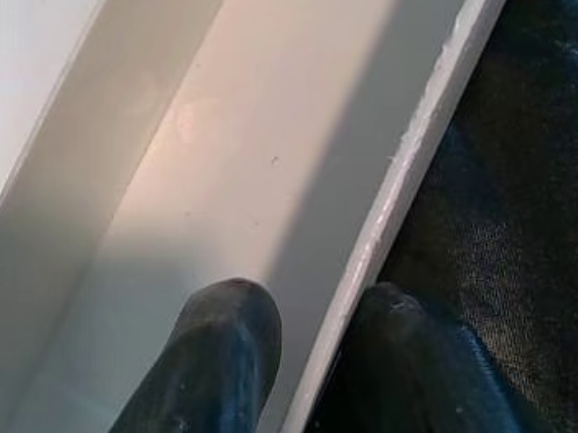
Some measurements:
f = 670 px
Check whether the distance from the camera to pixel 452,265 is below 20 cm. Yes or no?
yes
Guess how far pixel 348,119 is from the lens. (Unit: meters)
Its depth is about 0.137 m.
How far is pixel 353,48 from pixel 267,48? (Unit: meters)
It comes to 0.019 m.
